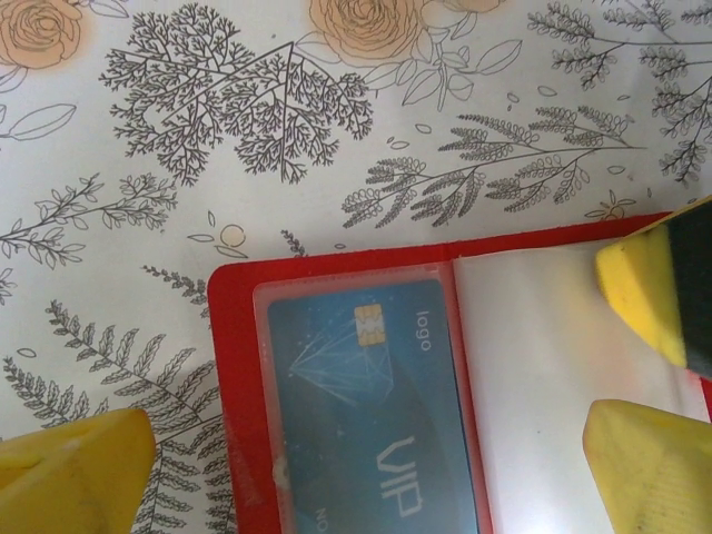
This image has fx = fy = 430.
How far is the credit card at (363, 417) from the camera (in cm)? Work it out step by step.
Physical span ≈ 5.2 cm
Endpoints: (282, 428), (459, 405)
Apparent span = √((459 − 282)² + (428 − 405)²) = 178 px
Distance = focal length × physical span / apparent span = 430 × 5.2 / 178 = 12.6 cm
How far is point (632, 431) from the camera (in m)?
0.078
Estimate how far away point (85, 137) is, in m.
0.134
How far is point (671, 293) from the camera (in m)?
0.099
